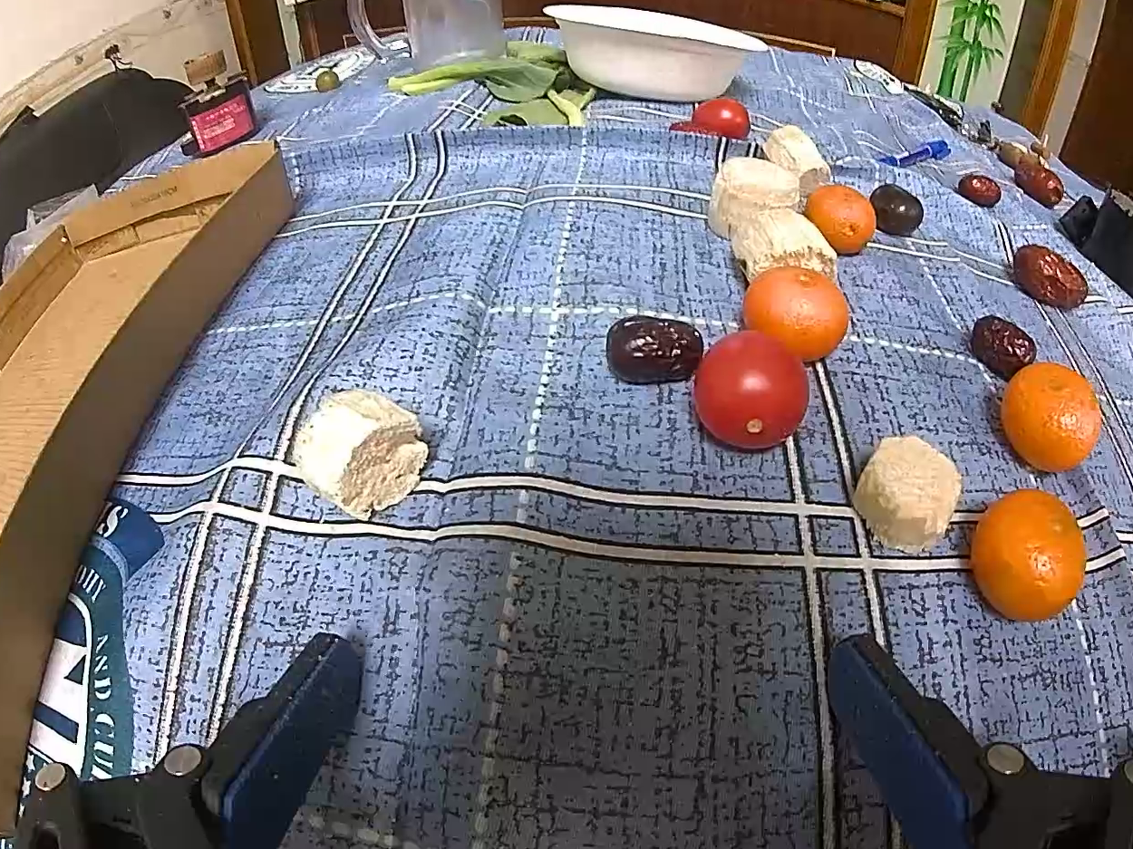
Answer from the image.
Would turning the camera left reduce the error in centring the red tomato at 750,391? no
After a pan to centre the red tomato at 750,391 that goes twice as far as needed, on which side of centre does the red tomato at 750,391 end up, left or right? left
